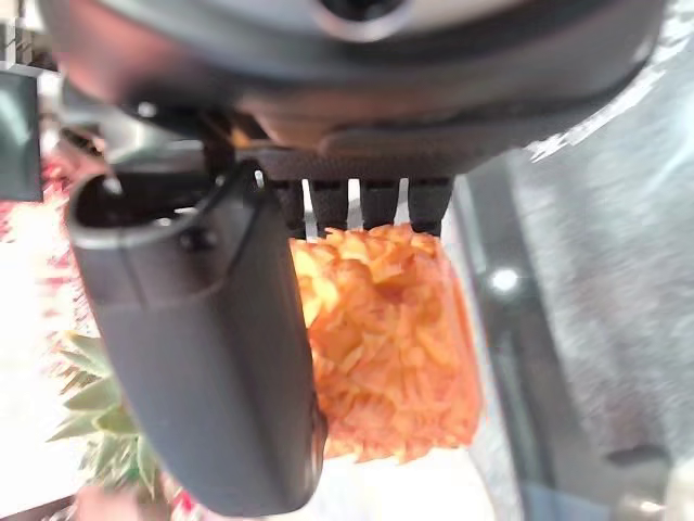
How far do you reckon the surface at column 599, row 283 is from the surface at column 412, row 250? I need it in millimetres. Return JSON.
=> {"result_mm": 191}
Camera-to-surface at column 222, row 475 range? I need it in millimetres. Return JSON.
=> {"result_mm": 62}
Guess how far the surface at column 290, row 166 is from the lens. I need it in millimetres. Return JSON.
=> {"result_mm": 88}
